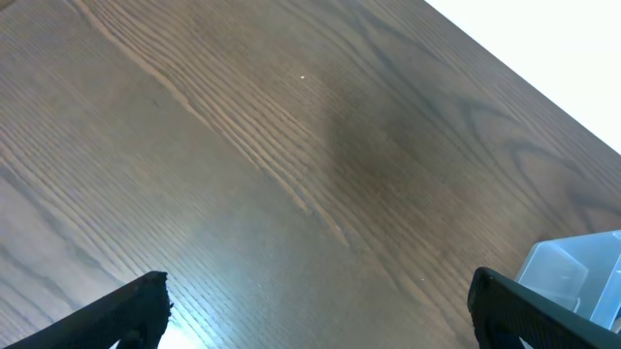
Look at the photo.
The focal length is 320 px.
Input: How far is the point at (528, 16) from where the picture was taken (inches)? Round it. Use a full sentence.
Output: The point at (528, 16) is at a depth of 15 inches.
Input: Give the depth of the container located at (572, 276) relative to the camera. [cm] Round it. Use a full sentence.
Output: The container located at (572, 276) has a depth from the camera of 39 centimetres.
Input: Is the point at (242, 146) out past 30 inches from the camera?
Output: no
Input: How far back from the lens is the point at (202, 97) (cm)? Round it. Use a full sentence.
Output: The point at (202, 97) appears at a camera distance of 39 centimetres.
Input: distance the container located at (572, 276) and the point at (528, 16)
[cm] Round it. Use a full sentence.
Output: Going straight from the container located at (572, 276) to the point at (528, 16) covers 33 centimetres.
